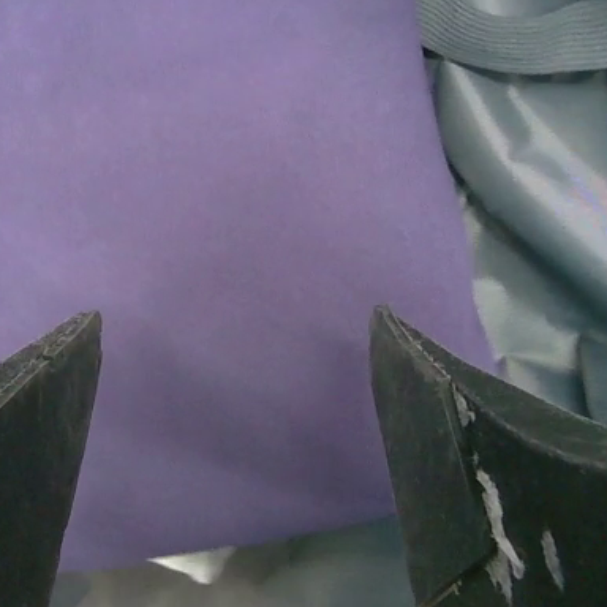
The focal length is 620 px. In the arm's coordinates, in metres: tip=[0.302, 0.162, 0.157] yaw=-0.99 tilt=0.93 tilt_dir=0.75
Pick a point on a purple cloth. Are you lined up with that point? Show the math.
Purple cloth: pixel (130, 146)
Spot straight below the gripper: (262, 316)
Error right in the picture ≈ -0.041 m
Error up in the picture ≈ 0.052 m
Picture right, in the arm's axes = (cos(yaw), sin(yaw)) = (cos(-0.99), sin(-0.99)) = (0.549, -0.836)
Picture up, in the arm's axes = (-sin(yaw), cos(yaw)) = (0.836, 0.549)
Move = error right × picture right + error up × picture up = -0.041 × (0.549, -0.836) + 0.052 × (0.836, 0.549) = (0.021, 0.063) m
Goal = tip + move = (0.302, 0.162) + (0.021, 0.063) = (0.323, 0.225) m
Length of the move = √(0.021² + 0.063²) = 0.066 m
Lined up (within 0.02 m)? 0.066 ≥ 0.02, so no
